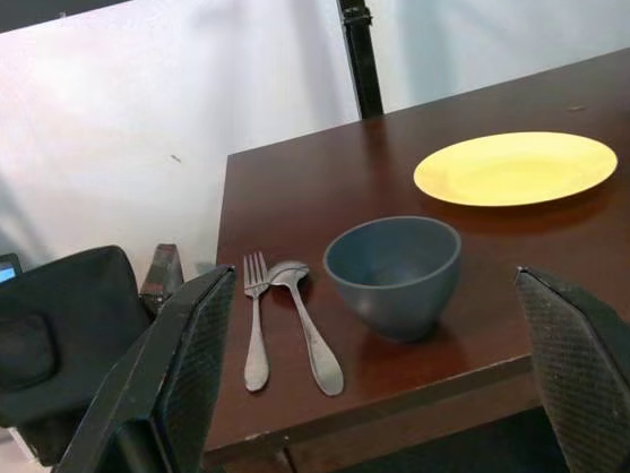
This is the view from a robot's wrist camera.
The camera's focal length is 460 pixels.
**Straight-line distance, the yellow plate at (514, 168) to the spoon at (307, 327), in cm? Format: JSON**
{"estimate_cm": 31.4}

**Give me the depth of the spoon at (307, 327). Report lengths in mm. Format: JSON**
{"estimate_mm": 345}

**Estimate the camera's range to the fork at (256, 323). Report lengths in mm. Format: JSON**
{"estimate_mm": 371}

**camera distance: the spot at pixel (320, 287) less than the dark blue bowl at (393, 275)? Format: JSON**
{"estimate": false}

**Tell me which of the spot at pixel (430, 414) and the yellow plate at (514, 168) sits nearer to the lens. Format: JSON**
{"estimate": "spot at pixel (430, 414)"}

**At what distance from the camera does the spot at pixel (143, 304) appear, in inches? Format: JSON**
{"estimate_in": 38.7}

